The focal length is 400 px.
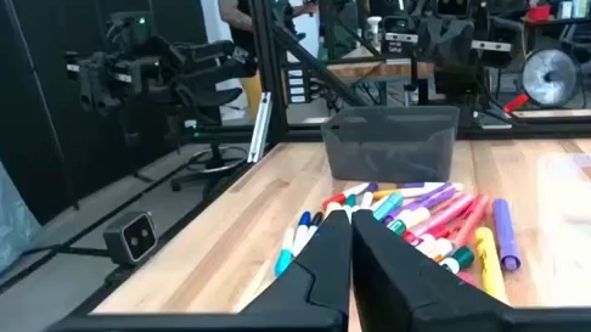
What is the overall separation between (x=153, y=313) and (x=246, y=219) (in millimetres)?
180

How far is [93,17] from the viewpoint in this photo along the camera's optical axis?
2.754 m

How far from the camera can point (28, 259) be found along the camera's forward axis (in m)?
2.186

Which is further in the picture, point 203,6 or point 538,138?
point 203,6

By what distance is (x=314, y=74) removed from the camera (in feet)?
2.480

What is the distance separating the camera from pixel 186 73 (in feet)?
2.923

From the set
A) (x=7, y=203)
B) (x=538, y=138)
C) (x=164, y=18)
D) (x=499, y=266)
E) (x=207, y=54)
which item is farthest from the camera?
(x=164, y=18)

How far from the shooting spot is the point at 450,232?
1.362 ft

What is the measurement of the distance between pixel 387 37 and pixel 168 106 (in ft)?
1.843

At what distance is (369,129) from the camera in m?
0.687

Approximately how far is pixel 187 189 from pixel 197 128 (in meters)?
1.919

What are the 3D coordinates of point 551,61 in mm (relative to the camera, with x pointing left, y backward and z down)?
(-2211, -3257, -903)

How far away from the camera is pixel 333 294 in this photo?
0.063m

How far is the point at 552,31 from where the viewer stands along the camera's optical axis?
363.1 cm

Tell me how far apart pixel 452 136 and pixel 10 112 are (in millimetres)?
2548

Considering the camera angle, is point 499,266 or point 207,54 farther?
point 207,54

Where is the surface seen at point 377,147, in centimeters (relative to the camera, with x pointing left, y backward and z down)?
(-11.9, -56.3, -2.6)

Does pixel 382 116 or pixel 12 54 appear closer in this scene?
pixel 382 116

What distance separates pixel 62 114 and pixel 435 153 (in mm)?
2658

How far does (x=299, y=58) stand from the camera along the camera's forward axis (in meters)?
0.752

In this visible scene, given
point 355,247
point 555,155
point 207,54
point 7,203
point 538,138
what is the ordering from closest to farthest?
point 355,247 < point 555,155 < point 538,138 < point 207,54 < point 7,203

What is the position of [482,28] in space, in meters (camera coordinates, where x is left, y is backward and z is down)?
(-0.256, -0.523, -0.188)

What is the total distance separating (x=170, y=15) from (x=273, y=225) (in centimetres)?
322.2
